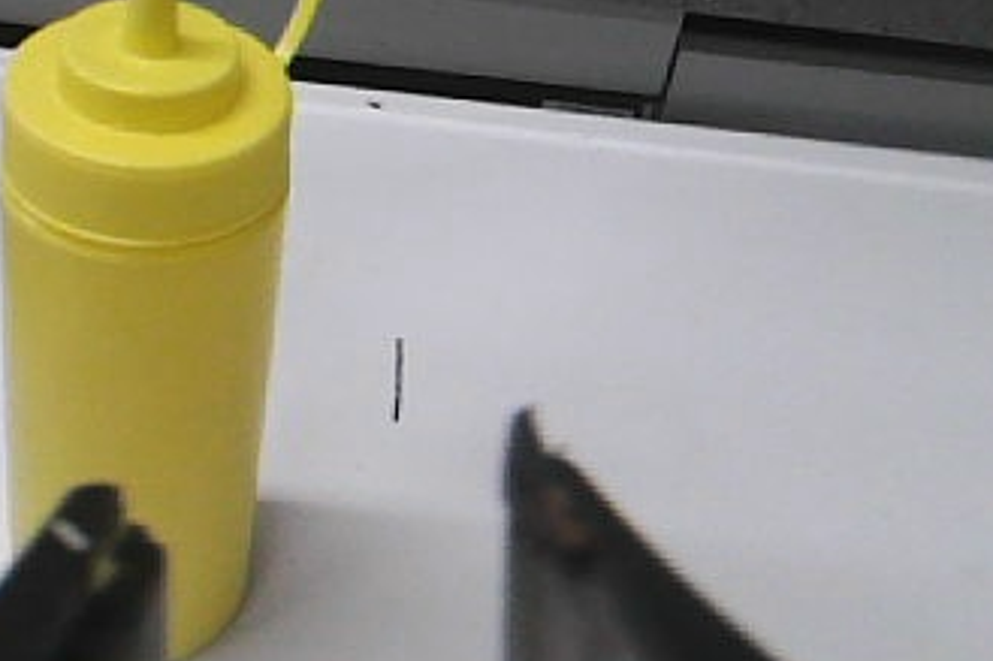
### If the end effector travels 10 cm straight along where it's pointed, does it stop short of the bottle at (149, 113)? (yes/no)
yes

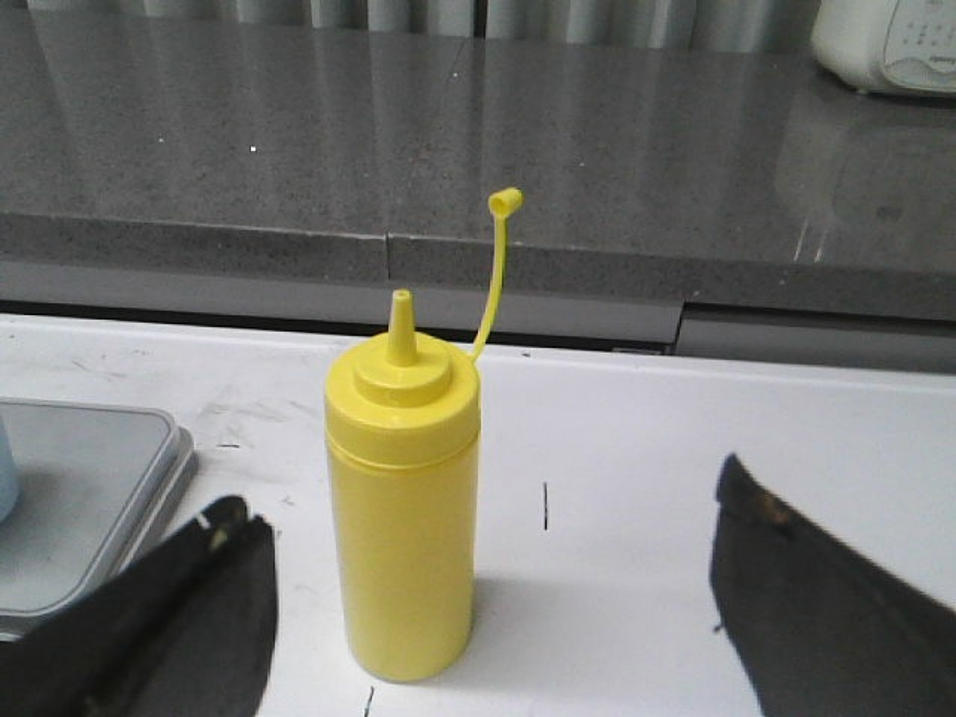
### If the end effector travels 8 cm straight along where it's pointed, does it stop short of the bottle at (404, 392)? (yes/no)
yes

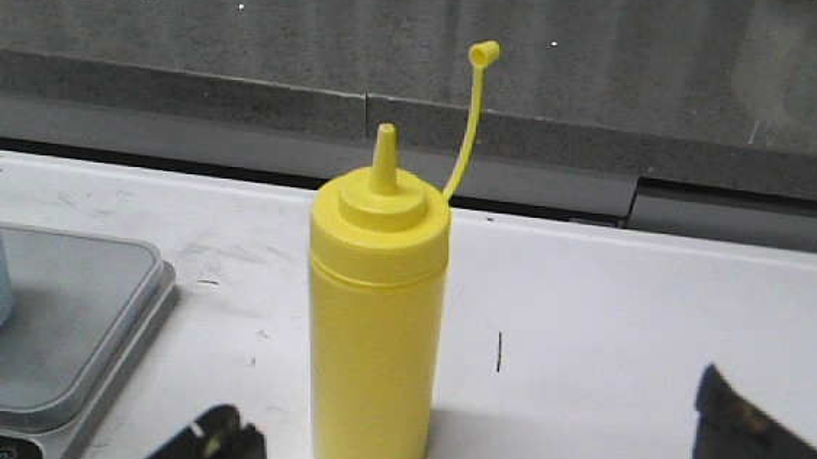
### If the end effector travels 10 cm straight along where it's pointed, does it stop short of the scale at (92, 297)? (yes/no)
yes

